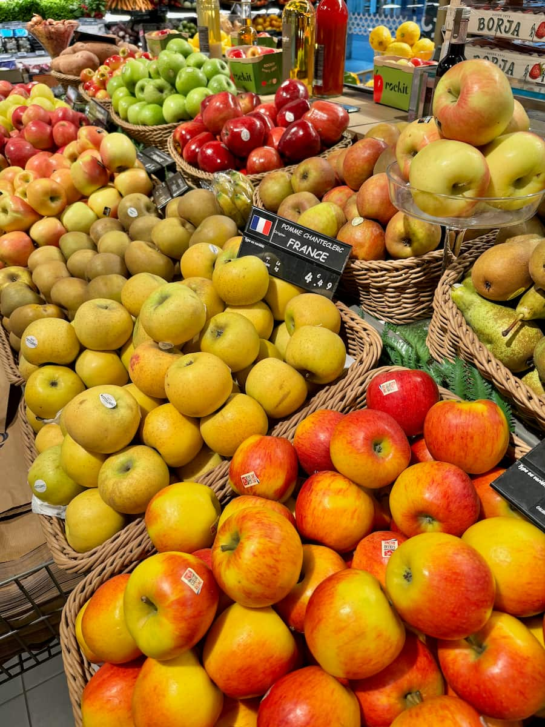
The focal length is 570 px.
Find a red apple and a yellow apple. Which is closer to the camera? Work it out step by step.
Red apple: at (438, 588), depth ≈ 35.7 cm
Yellow apple: at (91, 521), depth ≈ 52.7 cm
Comparison: 35.7 < 52.7
Closer to the camera: red apple
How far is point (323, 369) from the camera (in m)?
0.569
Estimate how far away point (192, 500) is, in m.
0.461
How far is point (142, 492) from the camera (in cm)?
51.3
